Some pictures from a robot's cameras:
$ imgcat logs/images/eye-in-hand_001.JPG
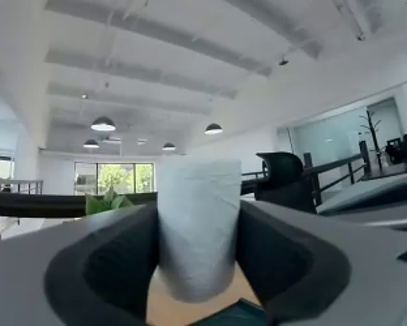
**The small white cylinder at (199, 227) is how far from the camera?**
0.09 metres

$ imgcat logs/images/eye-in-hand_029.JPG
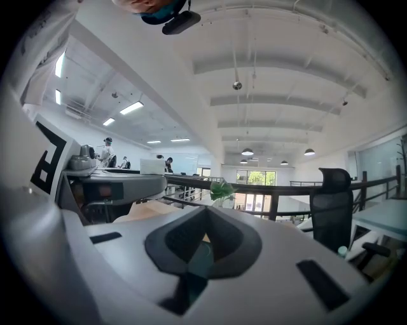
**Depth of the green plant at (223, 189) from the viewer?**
0.49 metres

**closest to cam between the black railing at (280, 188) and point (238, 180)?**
the black railing at (280, 188)

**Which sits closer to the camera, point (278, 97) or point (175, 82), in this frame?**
point (175, 82)

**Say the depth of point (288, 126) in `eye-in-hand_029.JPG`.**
3.40 metres

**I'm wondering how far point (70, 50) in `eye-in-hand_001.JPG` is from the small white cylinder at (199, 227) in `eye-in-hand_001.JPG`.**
4.44 metres

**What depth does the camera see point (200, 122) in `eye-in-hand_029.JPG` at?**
2.67 metres

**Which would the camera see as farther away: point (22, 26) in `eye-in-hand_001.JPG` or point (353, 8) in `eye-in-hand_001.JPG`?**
point (353, 8) in `eye-in-hand_001.JPG`

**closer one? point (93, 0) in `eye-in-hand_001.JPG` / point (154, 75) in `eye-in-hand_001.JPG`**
point (93, 0) in `eye-in-hand_001.JPG`

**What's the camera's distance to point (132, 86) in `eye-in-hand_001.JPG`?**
4.40 metres

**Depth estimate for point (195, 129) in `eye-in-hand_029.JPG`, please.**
2.40 metres

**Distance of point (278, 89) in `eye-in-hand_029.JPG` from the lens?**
2.08 metres

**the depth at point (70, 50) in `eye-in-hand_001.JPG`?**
2.95 metres

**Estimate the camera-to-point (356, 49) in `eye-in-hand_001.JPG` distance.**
3.18 metres

